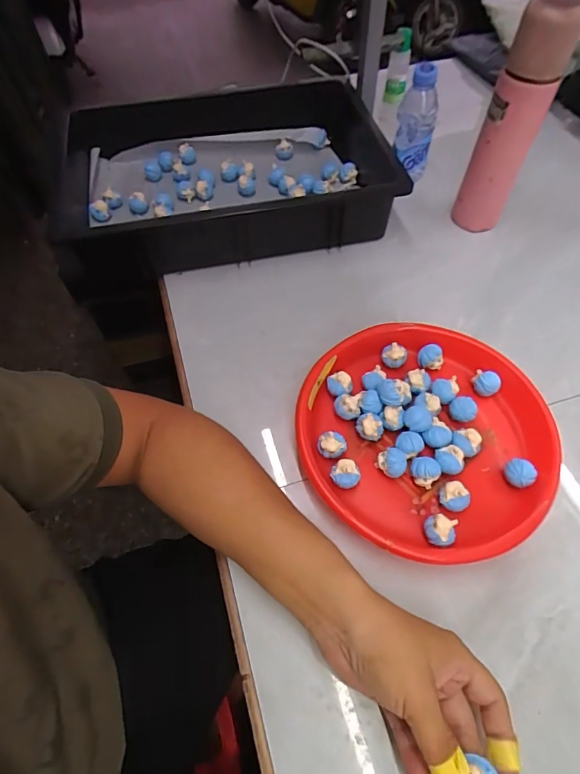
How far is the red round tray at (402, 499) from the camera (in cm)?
44.3
